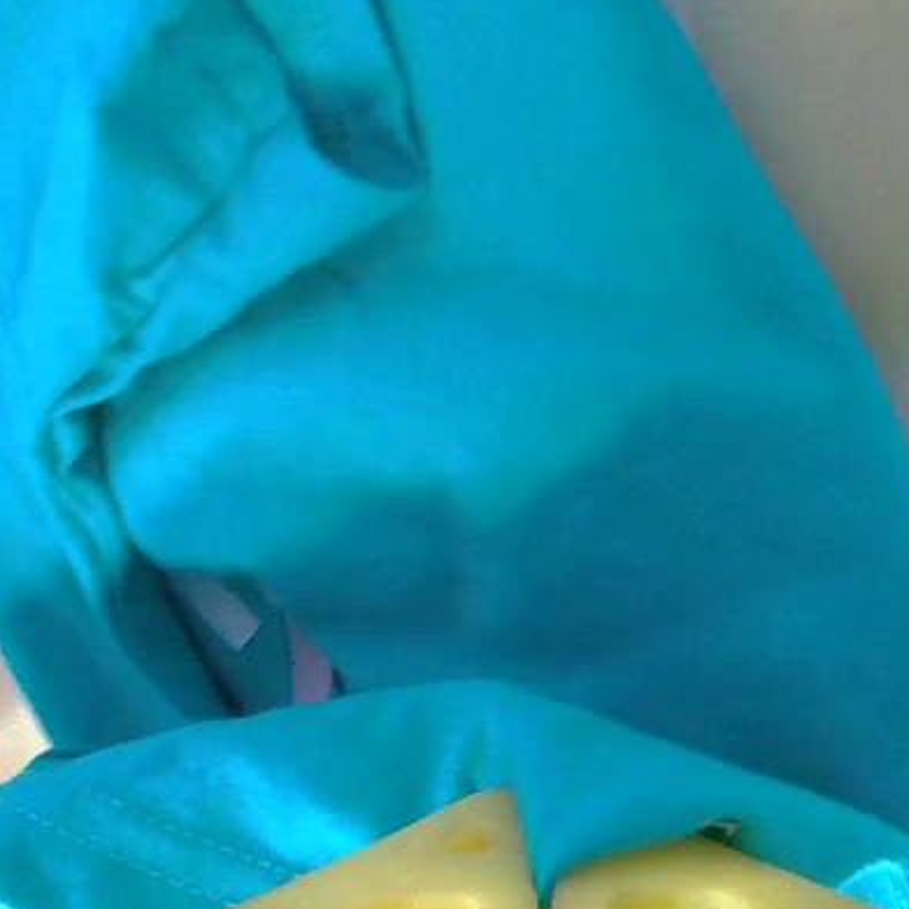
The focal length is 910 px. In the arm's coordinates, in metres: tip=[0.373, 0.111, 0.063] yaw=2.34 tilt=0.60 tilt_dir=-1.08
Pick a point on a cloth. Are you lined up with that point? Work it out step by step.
Cloth: pixel (345, 268)
Spot straight below the gripper: (701, 670)
Error right in the image: about -0.057 m
Error up in the image: about 0.054 m
Image right, in the arm's axes = (cos(yaw), sin(yaw)) = (cos(2.34), sin(2.34)) = (-0.696, 0.718)
Image up, in the arm's axes = (-sin(yaw), cos(yaw)) = (-0.718, -0.696)
Move = error right * image right + error up * image up = -0.057 * (-0.696, 0.718) + 0.054 * (-0.718, -0.696) = (0.001, -0.079) m
Goal = tip + move = (0.373, 0.111) + (0.001, -0.079) = (0.374, 0.032) m
Distance to move = sqrt(0.001^2 + (-0.079)^2) = 0.079 m
Lined up (within 0.02 m)? 0.079 >= 0.02, so no
